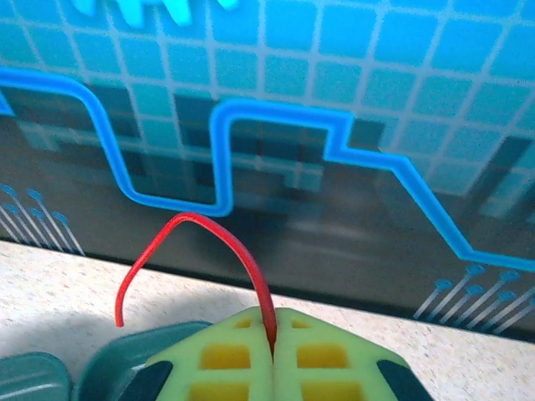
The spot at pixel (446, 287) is 3.2 inches above the table.
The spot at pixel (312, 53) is 13.2 inches above the table.
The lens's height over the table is 17.1 inches.
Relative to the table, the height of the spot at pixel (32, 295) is 0.0 inches.
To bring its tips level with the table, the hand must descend 13.5 inches.
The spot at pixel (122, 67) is 12.1 inches above the table.
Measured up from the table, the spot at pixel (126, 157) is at 8.3 inches.
